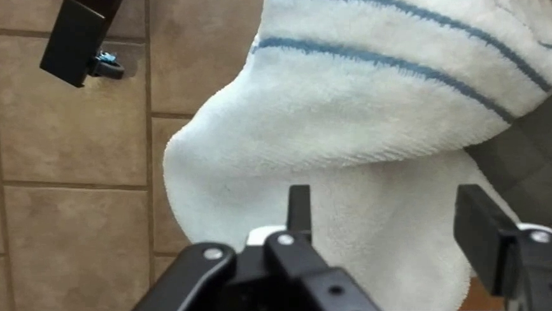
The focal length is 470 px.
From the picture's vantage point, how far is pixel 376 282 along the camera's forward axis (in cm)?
24.1

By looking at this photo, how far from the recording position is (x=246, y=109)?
21.5cm

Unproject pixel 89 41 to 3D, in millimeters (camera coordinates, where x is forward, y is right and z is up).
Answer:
(806, -313, 193)

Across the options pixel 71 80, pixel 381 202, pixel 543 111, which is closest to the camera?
pixel 381 202

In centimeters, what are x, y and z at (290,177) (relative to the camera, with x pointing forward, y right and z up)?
(21.5, 0.7, -1.0)

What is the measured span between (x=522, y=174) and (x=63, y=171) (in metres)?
0.91

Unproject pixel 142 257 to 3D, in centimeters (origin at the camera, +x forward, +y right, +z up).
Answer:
(104.9, -29.3, -22.4)

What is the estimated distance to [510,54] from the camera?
0.21m

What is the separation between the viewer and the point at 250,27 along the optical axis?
0.93 m

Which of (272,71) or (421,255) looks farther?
(421,255)

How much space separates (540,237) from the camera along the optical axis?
0.12m

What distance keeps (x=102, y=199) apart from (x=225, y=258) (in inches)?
38.21

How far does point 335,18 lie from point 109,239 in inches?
37.58

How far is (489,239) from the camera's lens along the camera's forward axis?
5.44 inches

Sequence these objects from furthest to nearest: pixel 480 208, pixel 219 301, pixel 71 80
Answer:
pixel 71 80, pixel 480 208, pixel 219 301

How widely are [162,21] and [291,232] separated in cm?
87.2

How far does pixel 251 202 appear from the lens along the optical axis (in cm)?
22.5

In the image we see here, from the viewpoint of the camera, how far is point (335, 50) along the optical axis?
0.20m

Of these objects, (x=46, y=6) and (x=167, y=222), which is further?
(x=167, y=222)

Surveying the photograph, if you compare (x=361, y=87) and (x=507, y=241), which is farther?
(x=361, y=87)

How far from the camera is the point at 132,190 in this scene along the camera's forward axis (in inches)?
39.70

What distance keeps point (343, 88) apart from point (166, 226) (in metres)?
0.89

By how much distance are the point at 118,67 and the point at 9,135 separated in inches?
11.01
